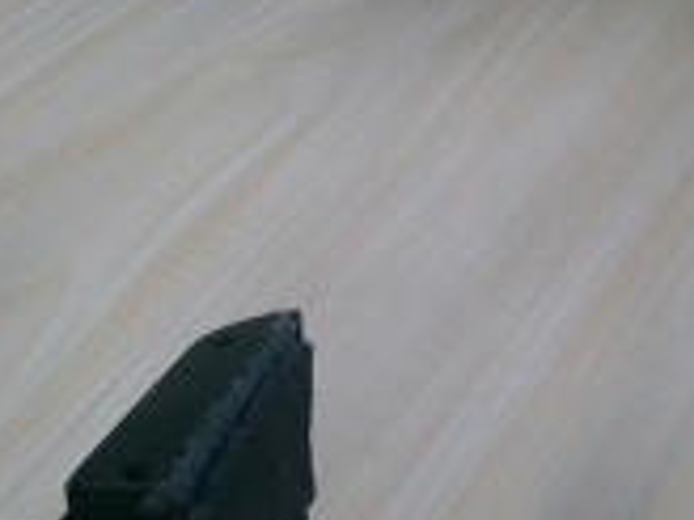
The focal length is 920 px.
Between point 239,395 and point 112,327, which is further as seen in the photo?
point 112,327

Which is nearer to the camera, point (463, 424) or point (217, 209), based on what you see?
point (463, 424)

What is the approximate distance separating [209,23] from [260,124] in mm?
42

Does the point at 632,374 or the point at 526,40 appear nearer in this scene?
the point at 632,374

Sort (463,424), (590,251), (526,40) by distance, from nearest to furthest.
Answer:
(463,424), (590,251), (526,40)

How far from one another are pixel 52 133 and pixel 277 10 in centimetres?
7.1

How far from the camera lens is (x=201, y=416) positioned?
80mm

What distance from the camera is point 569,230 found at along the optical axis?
0.714ft

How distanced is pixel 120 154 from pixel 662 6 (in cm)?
16.1

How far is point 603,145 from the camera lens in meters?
0.23

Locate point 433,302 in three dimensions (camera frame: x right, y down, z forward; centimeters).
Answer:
(2.0, 1.0, 20.6)

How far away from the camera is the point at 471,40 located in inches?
10.32

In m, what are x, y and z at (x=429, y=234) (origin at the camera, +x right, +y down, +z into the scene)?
(0.020, -0.006, 0.218)

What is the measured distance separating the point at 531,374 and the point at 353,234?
5.5 cm

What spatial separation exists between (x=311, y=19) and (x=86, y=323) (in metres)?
0.11

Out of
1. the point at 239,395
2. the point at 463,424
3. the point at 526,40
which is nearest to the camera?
the point at 239,395

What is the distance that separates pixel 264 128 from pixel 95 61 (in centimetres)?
5.1

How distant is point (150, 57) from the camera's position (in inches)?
10.24

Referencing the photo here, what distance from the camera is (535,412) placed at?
18.7 cm

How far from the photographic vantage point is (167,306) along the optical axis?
0.685ft

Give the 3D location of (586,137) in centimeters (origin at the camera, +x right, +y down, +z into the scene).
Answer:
(6.3, -3.2, 23.7)

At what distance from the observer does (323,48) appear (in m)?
0.26

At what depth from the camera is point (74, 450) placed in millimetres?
188
